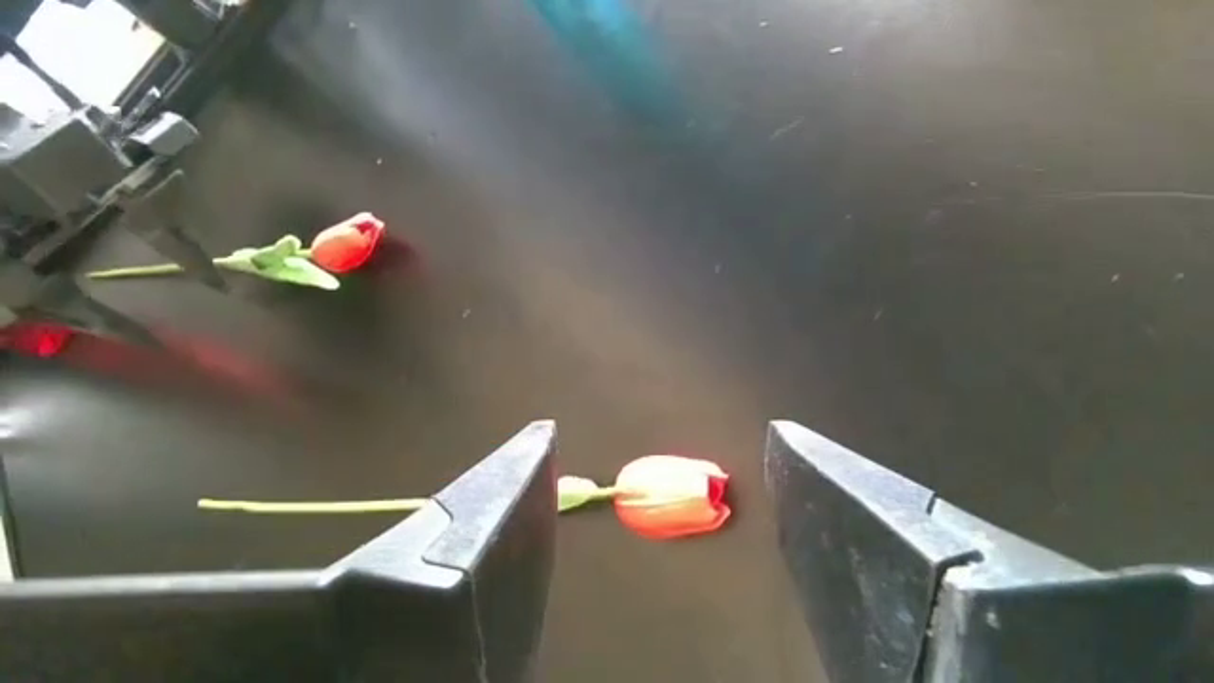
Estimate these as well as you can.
Query: is the red tulip located at (672, 505) thinner than 3.3 cm across
Yes or no?
Result: no
